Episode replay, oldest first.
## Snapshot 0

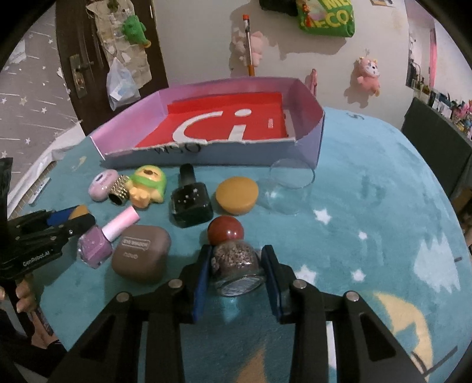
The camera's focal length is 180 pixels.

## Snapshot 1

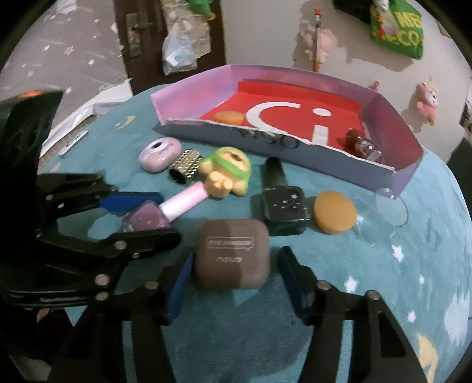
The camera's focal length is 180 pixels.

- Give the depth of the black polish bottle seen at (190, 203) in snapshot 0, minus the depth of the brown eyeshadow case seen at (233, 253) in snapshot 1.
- 0.039m
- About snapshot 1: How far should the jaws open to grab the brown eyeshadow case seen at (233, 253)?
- roughly 0.046m
